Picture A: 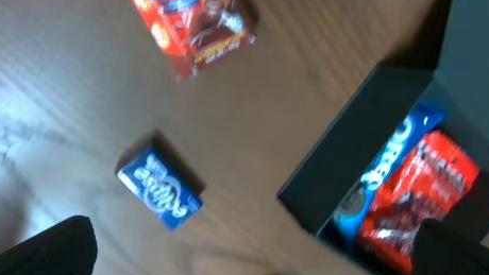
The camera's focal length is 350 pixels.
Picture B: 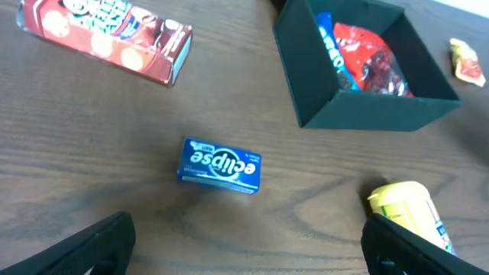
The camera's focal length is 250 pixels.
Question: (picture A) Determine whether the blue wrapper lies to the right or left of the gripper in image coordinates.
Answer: left

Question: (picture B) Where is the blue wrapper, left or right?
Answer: right

